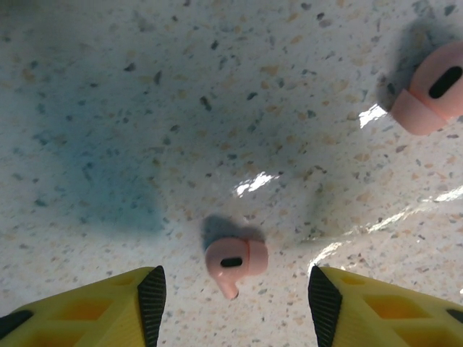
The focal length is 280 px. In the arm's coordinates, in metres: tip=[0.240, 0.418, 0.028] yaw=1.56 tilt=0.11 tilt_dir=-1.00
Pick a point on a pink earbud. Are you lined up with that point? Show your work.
Pink earbud: at (234, 258)
Spot straight below the gripper: (237, 276)
Error right in the image ≈ -0.001 m
Error up in the image ≈ 0.006 m
Image right, in the arm's axes = (cos(yaw), sin(yaw)) = (cos(1.56), sin(1.56)) = (0.011, 1.000)
Image up, in the arm's axes = (-sin(yaw), cos(yaw)) = (-1.000, 0.011)
Move = error right × image right + error up × image up = -0.001 × (0.011, 1.000) + 0.006 × (-1.000, 0.011) = (-0.006, -0.001) m
New position = tip + move = (0.240, 0.418) + (-0.006, -0.001) = (0.234, 0.417) m
Distance to move = √((-0.006)² + (-0.001)²) = 0.006 m
Lined up (within 0.02 m)? 0.006 < 0.02, so yes
